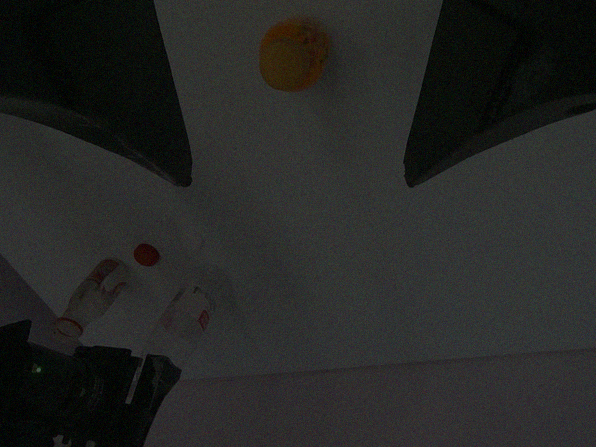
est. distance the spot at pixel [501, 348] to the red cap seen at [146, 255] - 600 mm
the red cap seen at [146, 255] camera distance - 590 mm
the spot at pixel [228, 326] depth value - 669 mm
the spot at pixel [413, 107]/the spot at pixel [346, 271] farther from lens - the spot at pixel [346, 271]
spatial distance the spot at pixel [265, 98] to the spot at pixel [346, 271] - 279 mm
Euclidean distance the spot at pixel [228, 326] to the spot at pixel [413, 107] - 487 mm
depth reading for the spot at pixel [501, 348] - 591 mm
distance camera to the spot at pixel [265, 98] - 430 mm
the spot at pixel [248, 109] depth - 442 mm
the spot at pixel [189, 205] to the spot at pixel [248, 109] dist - 175 mm
